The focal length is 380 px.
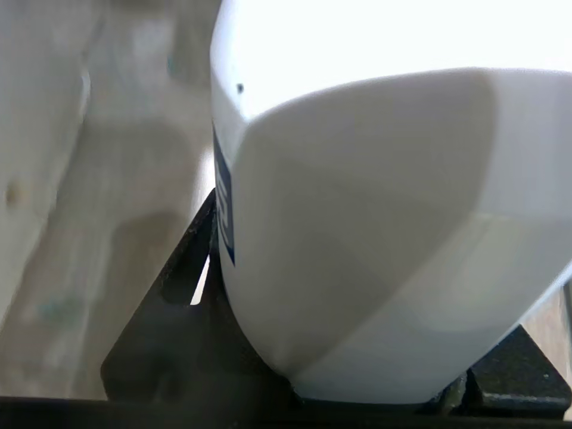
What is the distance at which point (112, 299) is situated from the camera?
25.7 cm

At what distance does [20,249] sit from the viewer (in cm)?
24.7

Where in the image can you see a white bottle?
(373, 238)

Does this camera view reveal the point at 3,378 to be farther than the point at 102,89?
No

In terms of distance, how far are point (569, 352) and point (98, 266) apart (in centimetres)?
29.8

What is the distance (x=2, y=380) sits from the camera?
0.729 feet

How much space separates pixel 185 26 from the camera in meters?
0.388

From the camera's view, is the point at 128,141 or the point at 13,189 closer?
the point at 13,189

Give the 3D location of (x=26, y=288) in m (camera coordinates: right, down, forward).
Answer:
(-0.173, 0.049, 0.250)

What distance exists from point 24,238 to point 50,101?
0.322 feet

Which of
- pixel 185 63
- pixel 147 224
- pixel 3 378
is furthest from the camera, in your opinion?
pixel 185 63

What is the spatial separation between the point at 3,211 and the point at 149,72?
18.3 centimetres

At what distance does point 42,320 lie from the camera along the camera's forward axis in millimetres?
242

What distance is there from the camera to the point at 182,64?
14.27 inches

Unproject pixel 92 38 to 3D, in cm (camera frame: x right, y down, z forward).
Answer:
(-18.2, -16.6, 35.4)

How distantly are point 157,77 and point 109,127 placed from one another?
7.0 cm

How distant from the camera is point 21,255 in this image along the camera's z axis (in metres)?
0.249

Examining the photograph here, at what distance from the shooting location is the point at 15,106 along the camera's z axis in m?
0.233
